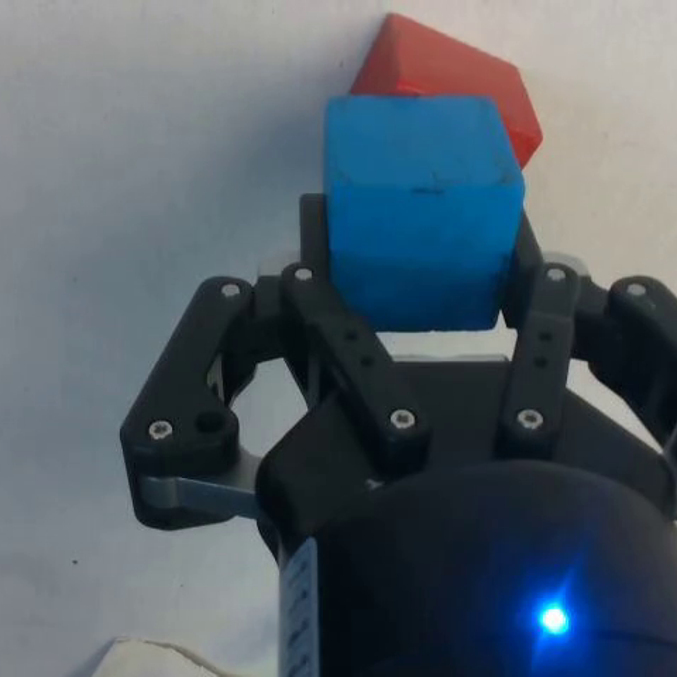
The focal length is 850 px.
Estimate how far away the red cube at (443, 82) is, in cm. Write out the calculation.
Real size ≈ 6.2 cm
Opposite edges: (369, 50), (538, 124)
Apparent size = √((538 - 369)² + (124 - 50)²) = 184 px
Distance from the camera = focal length × real size / apparent size = 850 × 6.2 / 184 = 28.6 cm
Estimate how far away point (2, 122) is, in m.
0.314
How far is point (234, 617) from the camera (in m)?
0.550
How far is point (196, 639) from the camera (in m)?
0.568
